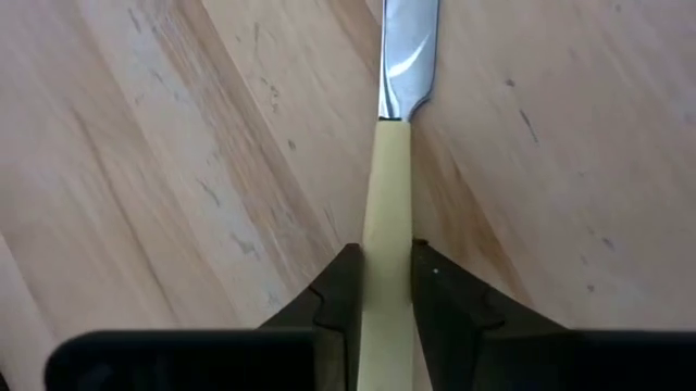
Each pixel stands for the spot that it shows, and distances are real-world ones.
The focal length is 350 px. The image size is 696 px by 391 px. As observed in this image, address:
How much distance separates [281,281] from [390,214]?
41mm

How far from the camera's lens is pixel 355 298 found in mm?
72

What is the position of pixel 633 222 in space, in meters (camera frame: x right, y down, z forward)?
(0.068, 0.006, 0.083)

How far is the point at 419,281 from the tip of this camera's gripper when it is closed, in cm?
2.1

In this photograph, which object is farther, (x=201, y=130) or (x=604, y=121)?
(x=201, y=130)

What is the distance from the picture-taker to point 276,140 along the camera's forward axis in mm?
100

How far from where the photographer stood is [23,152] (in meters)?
0.123

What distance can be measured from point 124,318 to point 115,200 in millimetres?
43

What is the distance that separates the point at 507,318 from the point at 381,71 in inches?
2.49

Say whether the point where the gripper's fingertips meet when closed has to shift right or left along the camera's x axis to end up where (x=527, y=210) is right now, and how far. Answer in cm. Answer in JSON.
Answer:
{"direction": "right", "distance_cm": 3.5}

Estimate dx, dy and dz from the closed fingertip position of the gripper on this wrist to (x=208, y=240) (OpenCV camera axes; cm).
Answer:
(-5.5, -0.5, 0.2)

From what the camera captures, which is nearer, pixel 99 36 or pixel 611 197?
pixel 611 197

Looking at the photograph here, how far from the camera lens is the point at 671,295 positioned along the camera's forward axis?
0.275 ft

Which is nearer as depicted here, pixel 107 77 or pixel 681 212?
pixel 681 212

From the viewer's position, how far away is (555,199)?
8.6 cm

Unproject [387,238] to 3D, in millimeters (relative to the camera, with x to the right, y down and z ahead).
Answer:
(10, 11, 92)

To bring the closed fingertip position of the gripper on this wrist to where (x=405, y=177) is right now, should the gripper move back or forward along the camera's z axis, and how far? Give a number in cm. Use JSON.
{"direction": "back", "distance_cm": 2.0}

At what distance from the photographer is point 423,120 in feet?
0.288

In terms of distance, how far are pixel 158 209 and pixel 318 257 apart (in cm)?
5.6

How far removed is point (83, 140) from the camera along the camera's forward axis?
0.380ft

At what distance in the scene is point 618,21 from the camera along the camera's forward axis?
0.255 ft

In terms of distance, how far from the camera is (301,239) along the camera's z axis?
4.07 inches

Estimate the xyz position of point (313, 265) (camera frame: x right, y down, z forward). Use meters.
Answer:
(-0.011, 0.020, 0.104)
